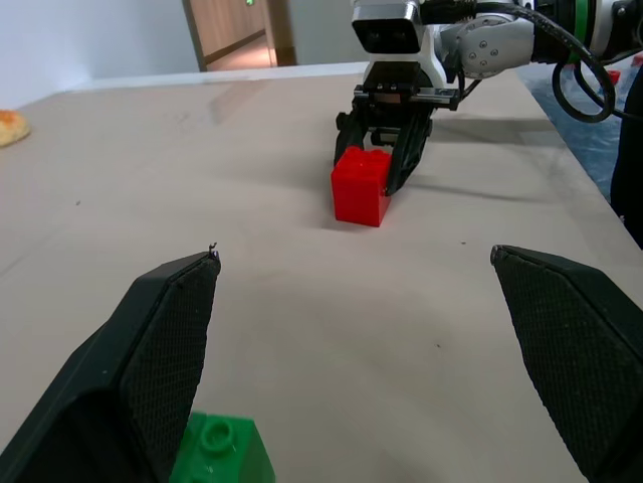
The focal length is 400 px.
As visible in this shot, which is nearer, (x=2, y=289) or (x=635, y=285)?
(x=635, y=285)

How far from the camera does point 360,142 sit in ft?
0.994

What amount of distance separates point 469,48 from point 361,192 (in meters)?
0.173

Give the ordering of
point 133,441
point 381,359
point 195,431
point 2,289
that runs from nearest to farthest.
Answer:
point 133,441 < point 195,431 < point 381,359 < point 2,289

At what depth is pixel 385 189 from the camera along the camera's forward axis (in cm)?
25.1

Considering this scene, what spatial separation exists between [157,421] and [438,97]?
0.275 metres

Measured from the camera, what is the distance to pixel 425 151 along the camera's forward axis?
35.1 cm

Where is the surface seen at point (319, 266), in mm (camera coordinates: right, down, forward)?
(-1, 14, 237)

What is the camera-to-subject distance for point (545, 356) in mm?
79

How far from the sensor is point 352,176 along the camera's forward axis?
0.787 feet

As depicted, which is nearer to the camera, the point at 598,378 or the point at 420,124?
the point at 598,378

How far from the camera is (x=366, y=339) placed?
0.611ft

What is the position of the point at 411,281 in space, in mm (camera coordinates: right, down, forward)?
(49, 21, 216)

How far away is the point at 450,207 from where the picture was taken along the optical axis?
0.893 feet

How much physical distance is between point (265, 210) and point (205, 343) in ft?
0.698

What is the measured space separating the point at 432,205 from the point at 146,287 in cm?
23.4

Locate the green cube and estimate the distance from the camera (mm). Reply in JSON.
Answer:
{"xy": [222, 454], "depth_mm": 106}

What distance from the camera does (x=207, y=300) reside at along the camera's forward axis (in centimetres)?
9.4
